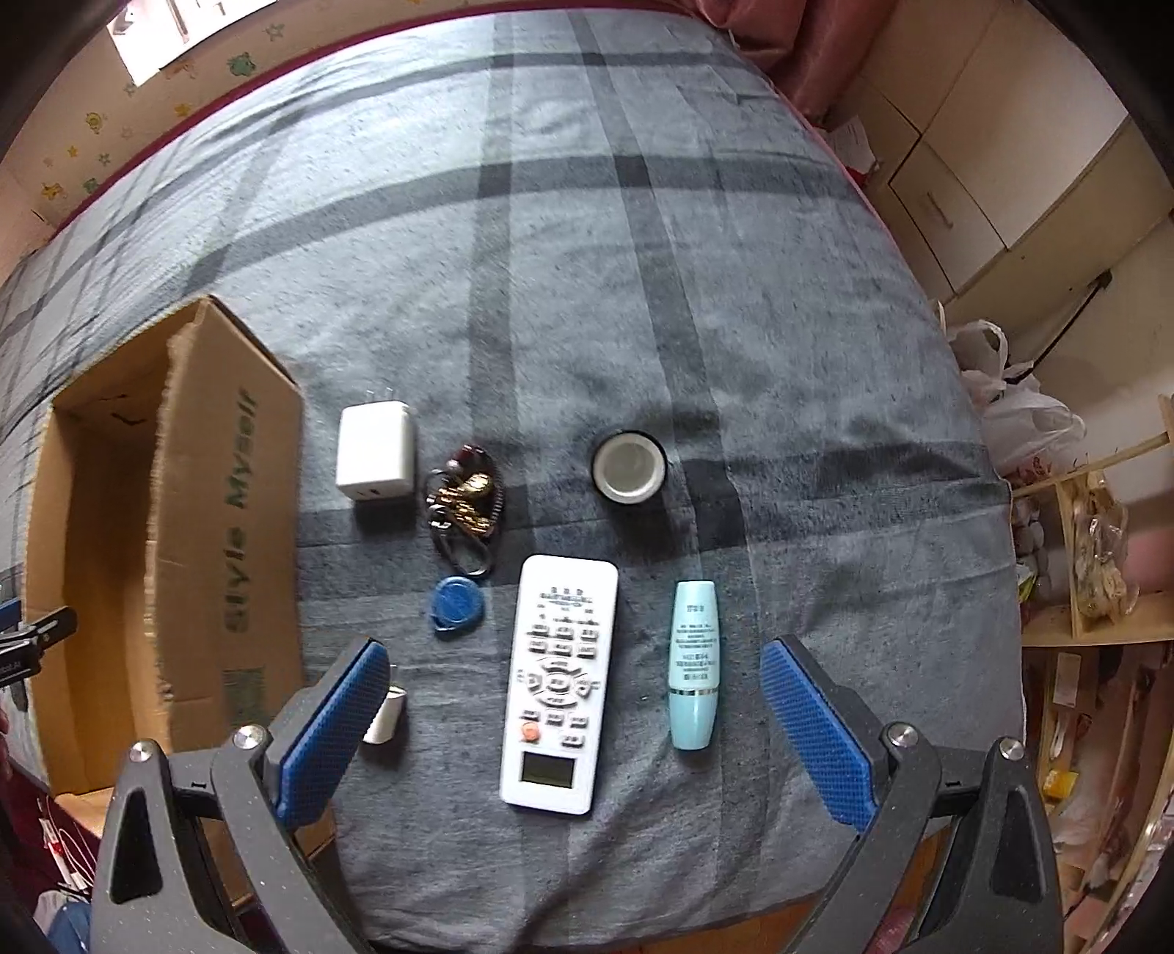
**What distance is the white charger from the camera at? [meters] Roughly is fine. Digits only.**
0.23

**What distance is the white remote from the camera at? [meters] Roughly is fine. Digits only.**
0.21

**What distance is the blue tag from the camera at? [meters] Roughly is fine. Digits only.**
0.23

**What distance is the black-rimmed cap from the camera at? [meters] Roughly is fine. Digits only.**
0.22

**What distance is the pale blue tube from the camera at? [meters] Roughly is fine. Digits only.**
0.21

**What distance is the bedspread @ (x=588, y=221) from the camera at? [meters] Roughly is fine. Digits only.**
0.29

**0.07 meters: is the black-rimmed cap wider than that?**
No.

